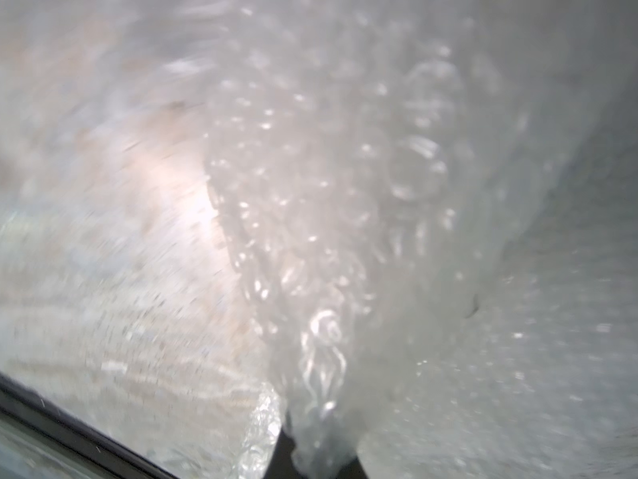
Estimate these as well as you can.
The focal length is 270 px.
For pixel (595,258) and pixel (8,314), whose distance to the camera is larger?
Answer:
Pixel (8,314)
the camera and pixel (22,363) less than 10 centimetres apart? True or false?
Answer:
False
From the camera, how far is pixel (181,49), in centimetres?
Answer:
About 11.4 centimetres
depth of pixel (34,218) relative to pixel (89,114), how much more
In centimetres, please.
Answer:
About 2.5 centimetres
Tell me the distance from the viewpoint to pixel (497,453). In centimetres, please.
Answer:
About 18.0 centimetres
